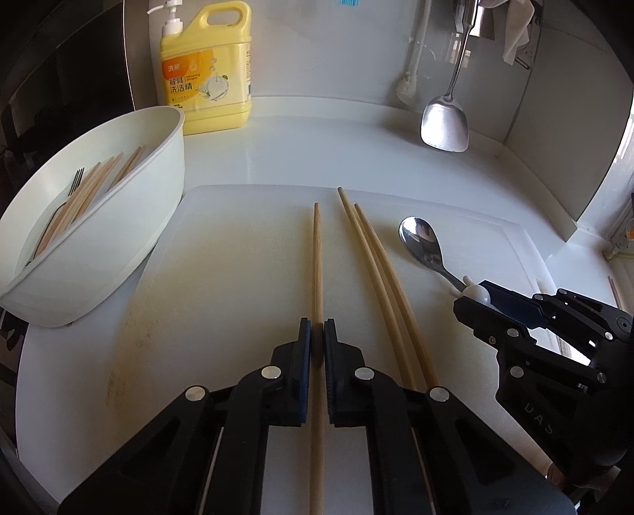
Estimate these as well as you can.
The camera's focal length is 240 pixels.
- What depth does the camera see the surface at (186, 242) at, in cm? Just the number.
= 16.5
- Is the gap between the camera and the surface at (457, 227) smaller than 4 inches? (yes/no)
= No.
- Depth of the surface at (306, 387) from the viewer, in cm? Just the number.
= 7.3
